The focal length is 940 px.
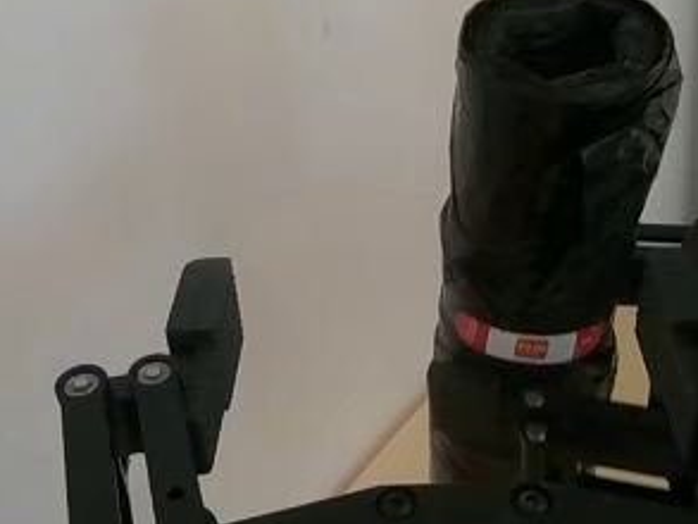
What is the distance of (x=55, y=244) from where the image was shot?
11.36 inches

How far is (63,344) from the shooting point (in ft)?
0.981

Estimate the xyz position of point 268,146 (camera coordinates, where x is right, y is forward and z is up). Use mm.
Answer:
(-29, 347, 43)

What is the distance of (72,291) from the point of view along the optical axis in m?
0.298

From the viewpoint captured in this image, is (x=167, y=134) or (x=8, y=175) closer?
(x=8, y=175)

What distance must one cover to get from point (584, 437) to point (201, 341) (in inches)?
3.14

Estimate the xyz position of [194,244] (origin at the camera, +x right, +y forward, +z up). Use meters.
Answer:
(-0.054, 0.334, 0.007)

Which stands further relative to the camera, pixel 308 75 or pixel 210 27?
pixel 308 75

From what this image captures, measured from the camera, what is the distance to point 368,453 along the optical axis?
463 mm

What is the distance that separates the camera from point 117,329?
1.044 feet

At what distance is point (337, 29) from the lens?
1.159 feet

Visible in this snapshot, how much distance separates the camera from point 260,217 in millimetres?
358

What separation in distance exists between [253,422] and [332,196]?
9.7 centimetres

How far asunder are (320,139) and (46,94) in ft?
0.405

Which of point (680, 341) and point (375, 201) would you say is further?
point (375, 201)

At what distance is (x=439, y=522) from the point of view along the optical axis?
0.112m

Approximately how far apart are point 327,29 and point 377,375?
0.177 metres

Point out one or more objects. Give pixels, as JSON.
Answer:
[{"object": "bag", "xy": [558, 141]}]
